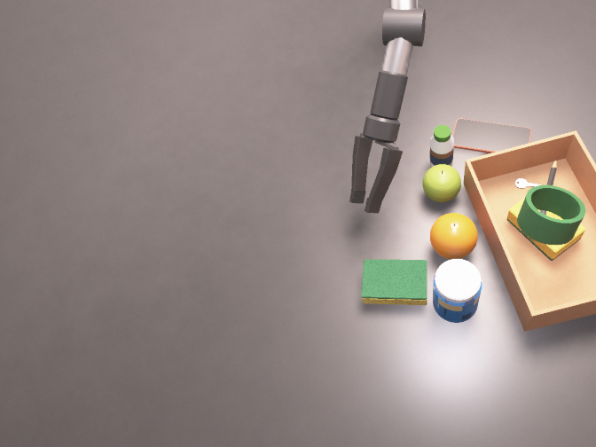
- How far back from the lens is the jar seen at (x=457, y=290)? [millimeters] Leave out the unit.
= 796
- Can you tell me whether the phone seen at (x=489, y=136) or the point at (x=580, y=424) is closer to the camera?
= point at (x=580, y=424)
- Which is farther from the spot the photo was taken from, the sponge seen at (x=395, y=282) or the point at (x=527, y=443)?
= sponge seen at (x=395, y=282)
- depth from camera for the bottle seen at (x=442, y=146)
[millimeters] Leave out the unit.
= 962
